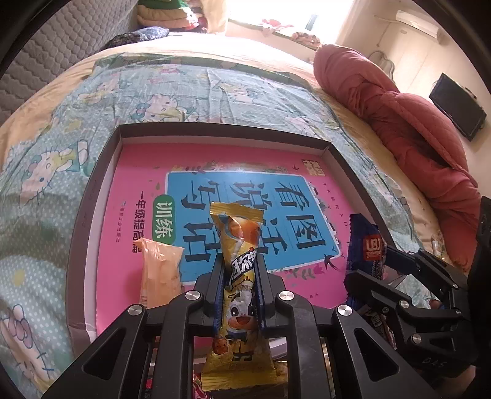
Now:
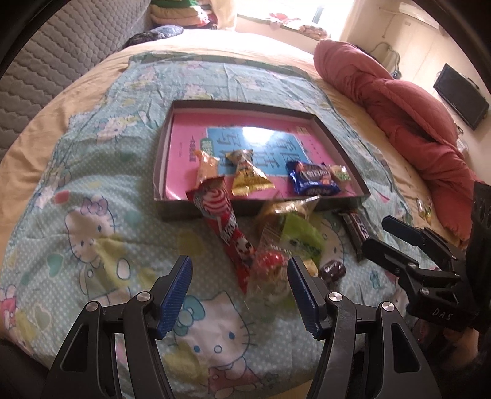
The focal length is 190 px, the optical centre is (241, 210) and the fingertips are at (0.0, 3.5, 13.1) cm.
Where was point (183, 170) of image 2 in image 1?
[123, 272]
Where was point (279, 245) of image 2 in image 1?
out of view
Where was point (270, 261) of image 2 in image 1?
out of view
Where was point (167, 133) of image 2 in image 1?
[102, 188]
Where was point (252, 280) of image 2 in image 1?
out of view
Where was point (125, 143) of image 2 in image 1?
[47, 207]
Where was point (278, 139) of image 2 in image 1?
[282, 189]
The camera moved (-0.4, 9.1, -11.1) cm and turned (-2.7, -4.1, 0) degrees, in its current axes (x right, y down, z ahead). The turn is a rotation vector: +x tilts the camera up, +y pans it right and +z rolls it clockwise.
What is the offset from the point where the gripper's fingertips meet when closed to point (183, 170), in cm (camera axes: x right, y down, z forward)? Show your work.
Match in image 1: (123, 272)
Lens distortion: too large to triangulate
Depth ~ 23.1 cm
Right of the camera ~ -7.4 cm
Down from the camera ~ -5.2 cm
From the fingertips = (right, down, depth) - fingertips = (-7.4, -5.2, 23.1) - (0.0, 3.5, 13.1) = (-7.4, -8.7, 10.0) cm
Would the fingertips close on that exact spot? no
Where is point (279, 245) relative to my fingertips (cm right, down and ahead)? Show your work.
Match in image 1: out of view, so can't triangulate
Depth ~ 16.4 cm
Right of the camera = (x - centre x) * depth / focal length = (279 - 241) * 16.4 / 190 = 3.3 cm
Down from the camera = (y - centre y) * depth / focal length = (245 - 210) * 16.4 / 190 = 3.0 cm
From the fingertips = (right, down, depth) - fingertips = (3.3, 3.0, 16.4) - (0.0, 3.5, 13.1) = (3.3, -0.5, 3.3) cm
Would the fingertips close on that exact spot? no
